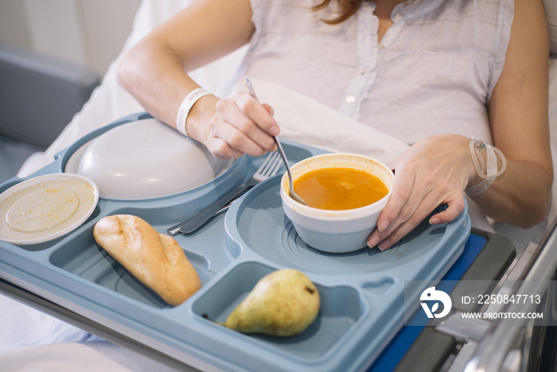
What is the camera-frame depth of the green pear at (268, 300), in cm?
63.4
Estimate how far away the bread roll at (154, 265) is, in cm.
74.3
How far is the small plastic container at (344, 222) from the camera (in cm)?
75.7
